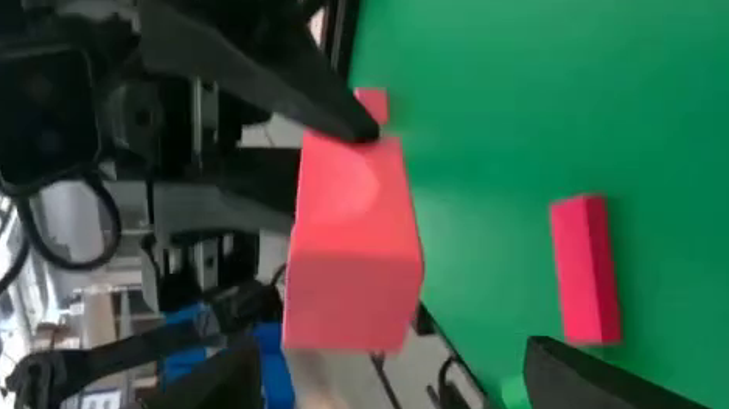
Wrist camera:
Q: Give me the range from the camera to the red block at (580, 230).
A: The red block at (580, 230) is at a depth of 255 mm.
